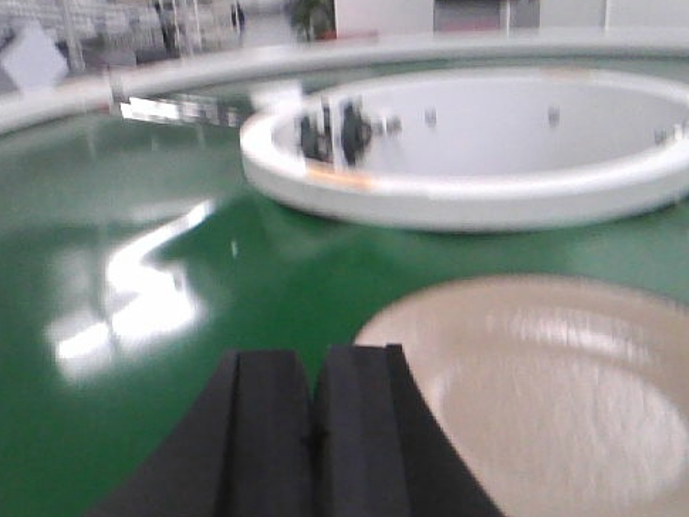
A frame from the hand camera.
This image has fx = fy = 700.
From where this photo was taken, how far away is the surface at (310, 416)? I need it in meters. about 0.102 meters
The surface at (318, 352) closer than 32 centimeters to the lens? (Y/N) N
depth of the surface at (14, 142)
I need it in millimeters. about 1049 millimeters
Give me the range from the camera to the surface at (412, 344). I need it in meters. about 0.411 meters
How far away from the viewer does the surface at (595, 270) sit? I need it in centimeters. about 56.1 centimeters
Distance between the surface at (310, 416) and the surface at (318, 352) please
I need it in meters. about 0.368 meters
